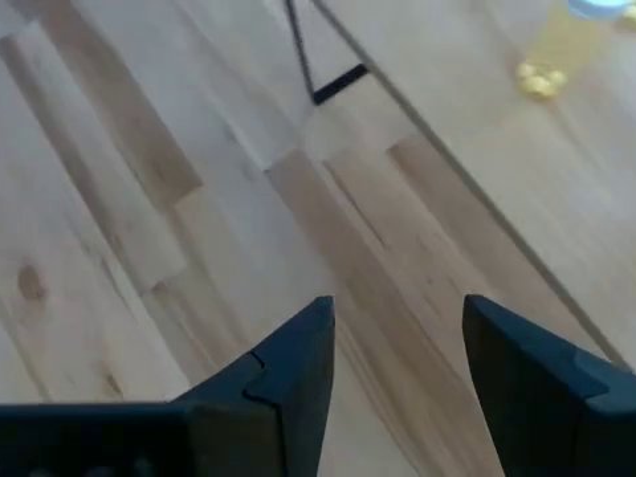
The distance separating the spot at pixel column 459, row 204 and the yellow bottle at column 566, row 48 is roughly 17.5 centimeters.
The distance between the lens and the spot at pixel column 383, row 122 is 36.3 centimeters.
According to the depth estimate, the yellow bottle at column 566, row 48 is 17.3 centimeters from the camera.
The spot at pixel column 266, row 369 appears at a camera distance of 6.9 centimeters.
